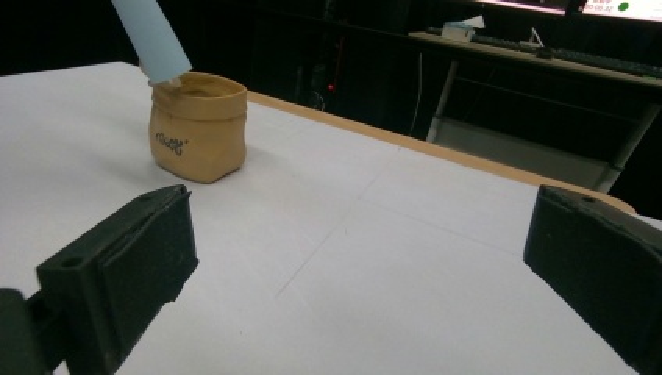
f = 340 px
Q: distance between the spot at (288, 63) and the spot at (467, 344)? Answer in inches. No need to be exact. Write numbers in words.
sixty-one inches
Checking: how far is the spot at (467, 344) from my camera right now? Answer in inches. No need to be exact. Write numbers in words.
seven inches
Depth of the spot at (288, 63) from the viewer? Answer in inches. No need to be exact. Write numbers in words.
sixty-two inches
How far into the scene is the spot at (455, 85), counting from the camera? Answer in inches. No need to be exact. Write numbers in words.
sixty-three inches
